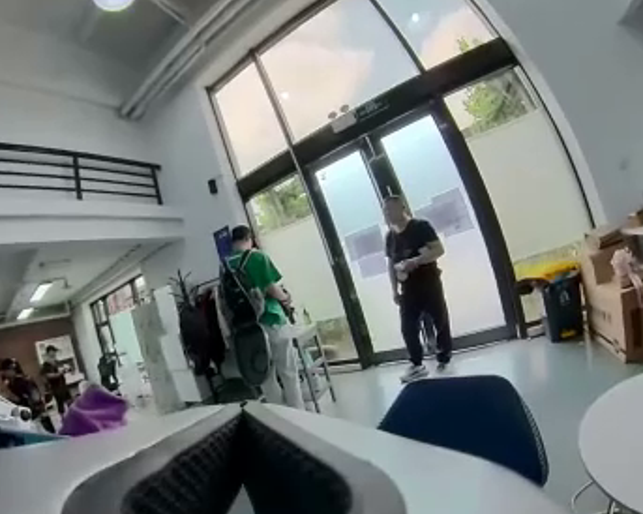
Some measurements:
| the surface at (72, 256) behind the chair near (473, 423) (depth) | 2.75 m |
| the surface at (469, 334) behind the surface at (282, 304) (depth) | 0.53 m |
| the surface at (224, 325) behind the surface at (435, 302) (depth) | 0.70 m |
| sensor-to-surface at (77, 212) distance | 2.41 m |
| distance camera to the surface at (456, 214) | 2.81 m |
| point-to-point distance the surface at (282, 304)–the chair near (473, 423) | 1.82 m |
